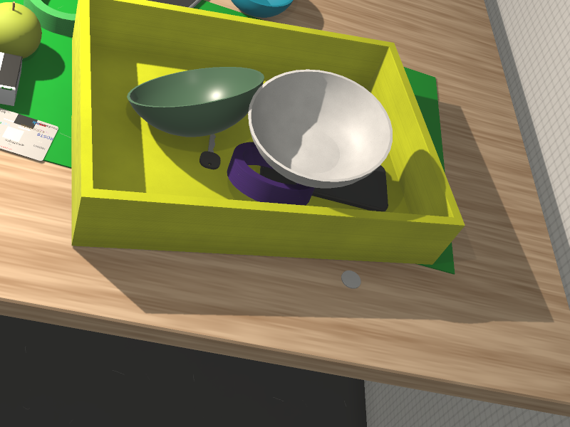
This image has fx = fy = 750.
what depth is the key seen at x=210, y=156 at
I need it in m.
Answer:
About 0.838 metres
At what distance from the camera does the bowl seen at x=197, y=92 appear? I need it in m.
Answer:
About 0.883 metres
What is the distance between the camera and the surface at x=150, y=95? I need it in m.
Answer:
About 0.856 metres
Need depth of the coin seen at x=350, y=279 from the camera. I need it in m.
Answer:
About 0.801 metres
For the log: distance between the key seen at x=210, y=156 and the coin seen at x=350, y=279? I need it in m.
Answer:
About 0.208 metres
